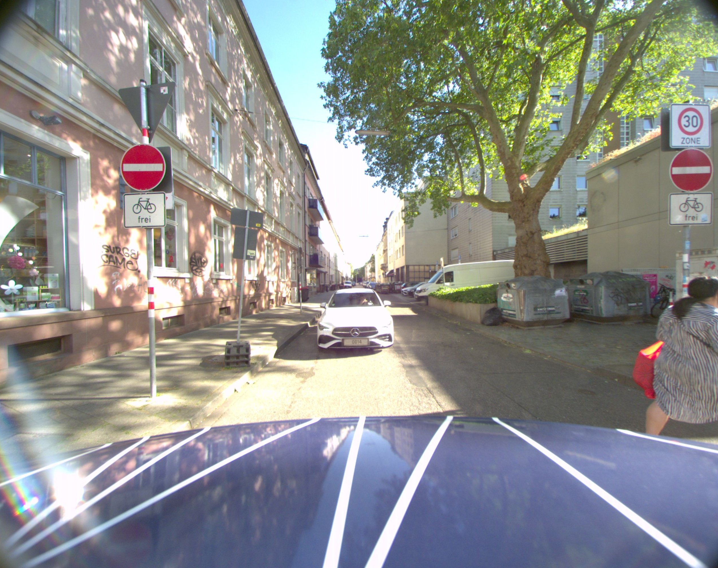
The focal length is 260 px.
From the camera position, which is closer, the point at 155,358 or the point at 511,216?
the point at 155,358

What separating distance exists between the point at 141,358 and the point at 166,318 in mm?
1308

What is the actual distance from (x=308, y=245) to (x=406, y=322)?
16865 mm

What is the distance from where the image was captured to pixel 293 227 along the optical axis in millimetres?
19557

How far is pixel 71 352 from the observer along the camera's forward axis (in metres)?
4.28

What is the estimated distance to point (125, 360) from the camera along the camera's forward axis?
202 inches

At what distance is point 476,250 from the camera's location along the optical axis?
90.3 feet

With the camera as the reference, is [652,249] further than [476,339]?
Yes

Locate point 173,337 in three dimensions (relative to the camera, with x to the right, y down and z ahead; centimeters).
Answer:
(-467, 135, 656)

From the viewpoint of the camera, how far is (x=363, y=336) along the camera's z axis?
5.75 metres

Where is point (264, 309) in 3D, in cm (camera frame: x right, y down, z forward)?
(-469, 129, 1291)

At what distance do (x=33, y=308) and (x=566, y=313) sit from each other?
39.4 feet

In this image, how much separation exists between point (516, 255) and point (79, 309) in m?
15.3

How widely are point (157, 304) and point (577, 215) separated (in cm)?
3154

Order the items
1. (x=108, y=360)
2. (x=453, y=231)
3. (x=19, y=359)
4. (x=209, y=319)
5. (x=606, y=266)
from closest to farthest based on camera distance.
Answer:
(x=19, y=359), (x=108, y=360), (x=209, y=319), (x=606, y=266), (x=453, y=231)

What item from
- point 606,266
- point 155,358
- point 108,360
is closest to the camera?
point 108,360

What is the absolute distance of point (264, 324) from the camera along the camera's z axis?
31.6 ft

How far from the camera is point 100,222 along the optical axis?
4.90 metres

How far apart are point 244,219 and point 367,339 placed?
3511mm

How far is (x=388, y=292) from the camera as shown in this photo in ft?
109

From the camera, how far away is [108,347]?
4.92 metres

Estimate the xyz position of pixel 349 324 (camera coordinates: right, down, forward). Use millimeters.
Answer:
(-209, 922, 5868)

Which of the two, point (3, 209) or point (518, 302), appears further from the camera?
point (518, 302)
